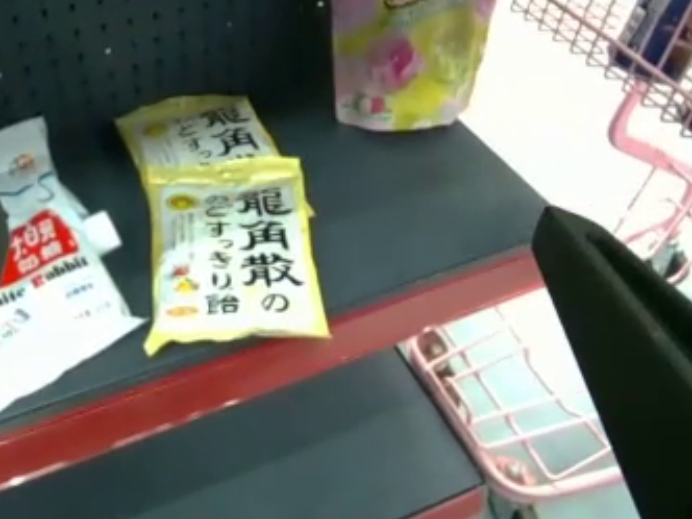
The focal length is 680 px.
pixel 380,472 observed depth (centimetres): 86
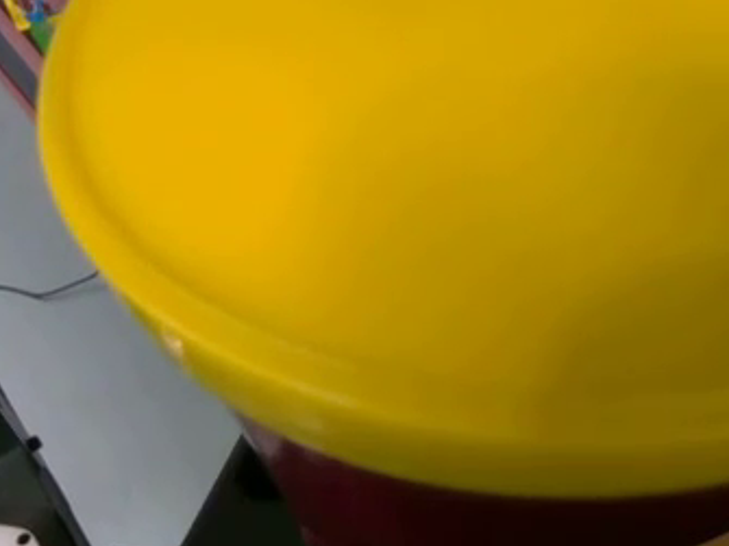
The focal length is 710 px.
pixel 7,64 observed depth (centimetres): 173
